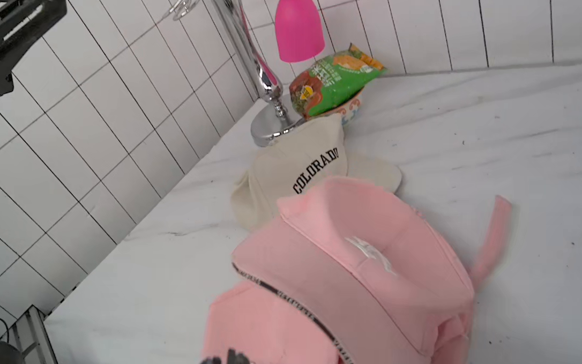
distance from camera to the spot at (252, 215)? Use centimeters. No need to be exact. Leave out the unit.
54
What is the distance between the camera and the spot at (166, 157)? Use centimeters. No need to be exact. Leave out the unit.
80
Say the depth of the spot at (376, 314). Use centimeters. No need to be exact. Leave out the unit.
26
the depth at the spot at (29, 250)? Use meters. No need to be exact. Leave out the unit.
0.62
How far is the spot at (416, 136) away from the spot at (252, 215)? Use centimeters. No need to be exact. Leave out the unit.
26
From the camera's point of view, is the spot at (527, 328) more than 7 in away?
Yes
